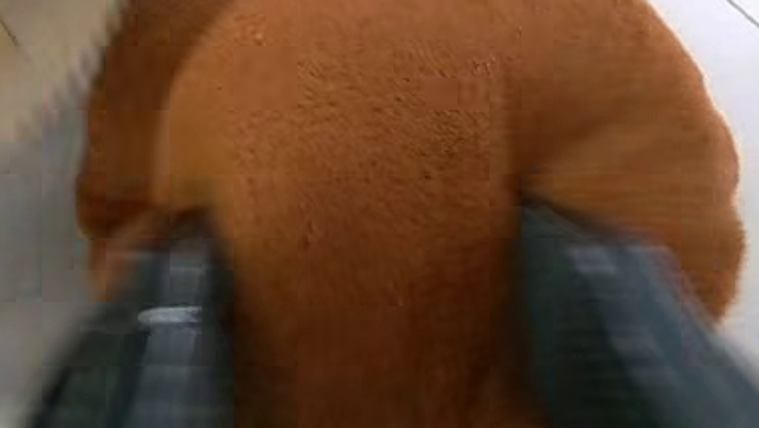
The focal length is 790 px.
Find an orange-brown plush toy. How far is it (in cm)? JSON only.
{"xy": [408, 145], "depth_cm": 8.9}
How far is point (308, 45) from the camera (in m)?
0.093
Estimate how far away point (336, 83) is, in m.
0.091
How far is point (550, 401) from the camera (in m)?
0.080
